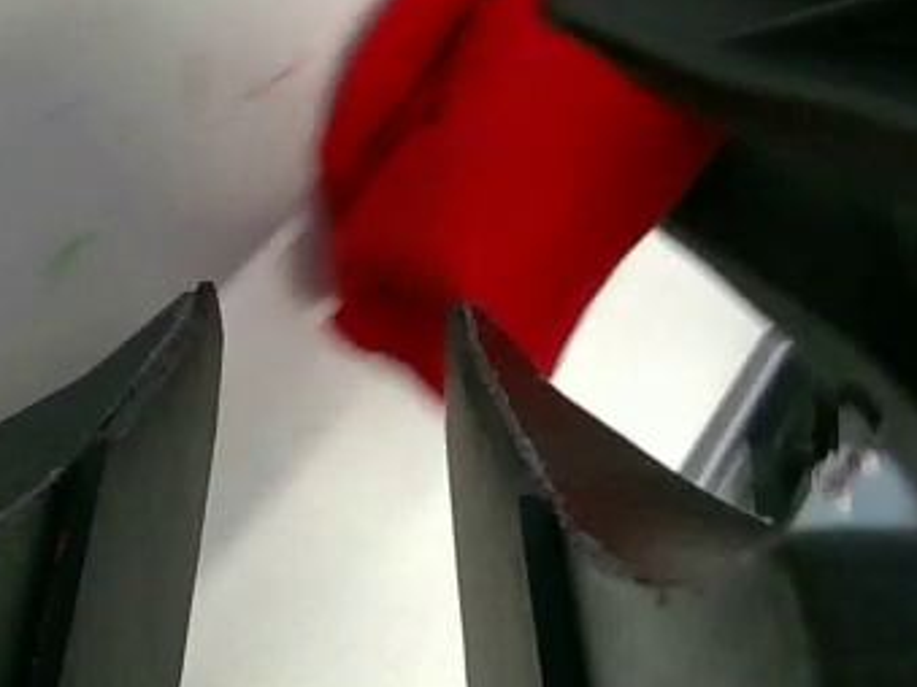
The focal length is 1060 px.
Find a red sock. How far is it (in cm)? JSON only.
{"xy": [496, 163], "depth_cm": 15.8}
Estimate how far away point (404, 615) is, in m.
0.231
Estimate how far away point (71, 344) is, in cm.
14.7
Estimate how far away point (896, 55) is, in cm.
15.6
